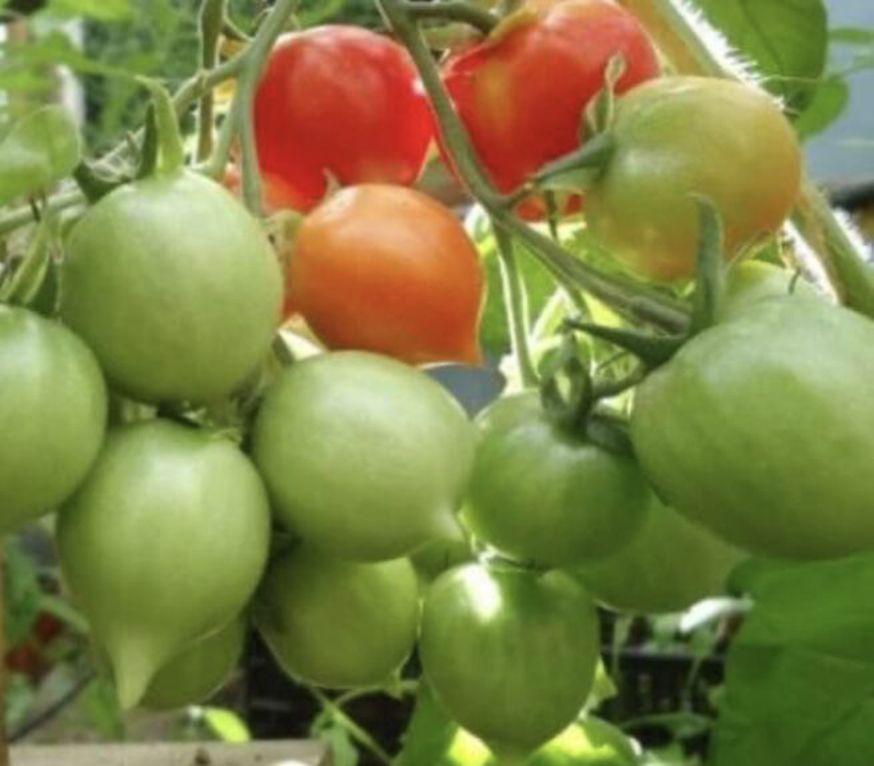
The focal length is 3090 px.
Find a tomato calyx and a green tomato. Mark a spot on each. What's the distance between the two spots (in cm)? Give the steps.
Tomato calyx: pixel (699, 299), depth ≈ 66.6 cm
Green tomato: pixel (162, 546), depth ≈ 64.8 cm
Gap across the image ≈ 12.6 cm
Depth gap = 66.6 − 64.8 = 1.8 cm
Straight-line distance = √(gap across the image² + depth gap²) = √(12.6² + 1.8²) = 12.7 cm
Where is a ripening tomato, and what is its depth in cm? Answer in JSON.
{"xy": [690, 166], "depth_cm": 71.5}
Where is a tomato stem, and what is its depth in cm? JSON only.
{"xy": [515, 307], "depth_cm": 77.4}
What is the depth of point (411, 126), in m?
0.793
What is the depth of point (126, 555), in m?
0.647
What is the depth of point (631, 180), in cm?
72.0
